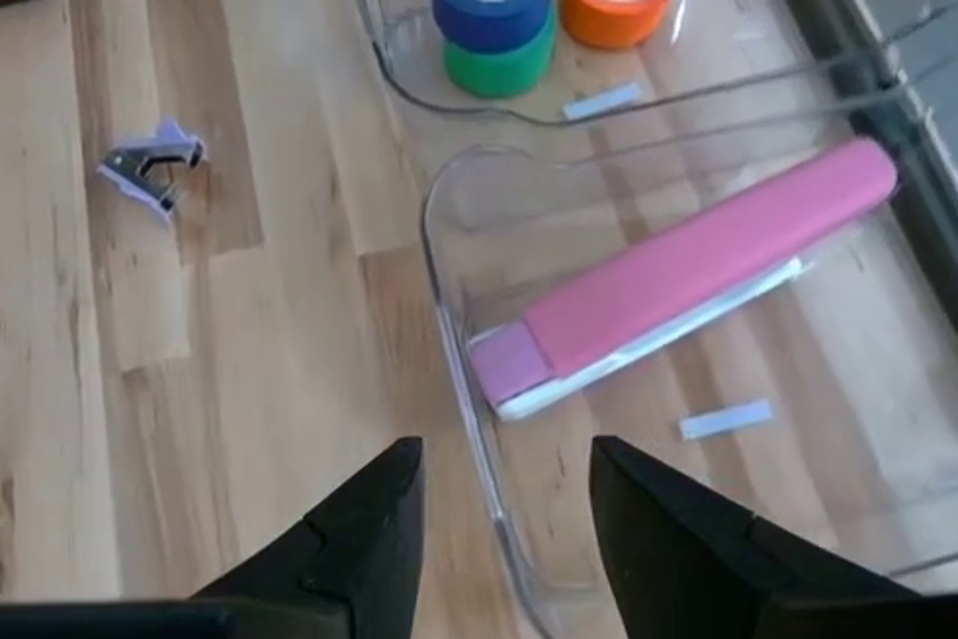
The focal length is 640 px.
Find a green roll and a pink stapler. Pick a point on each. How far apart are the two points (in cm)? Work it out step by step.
Green roll: at (489, 75), depth ~ 33.3 cm
Pink stapler: at (714, 262), depth ~ 24.0 cm
Offset in the image plane ~ 13.7 cm
Depth offset = 33.3 - 24.0 = 9.3 cm
Distance = sqrt(offset in the image plane**2 + depth offset**2) = sqrt(13.7**2 + 9.3**2) = 16.6 cm
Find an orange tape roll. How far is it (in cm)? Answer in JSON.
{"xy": [607, 32], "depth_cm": 34.3}
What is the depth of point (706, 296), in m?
0.24
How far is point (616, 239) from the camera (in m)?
0.32
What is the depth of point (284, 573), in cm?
6.3
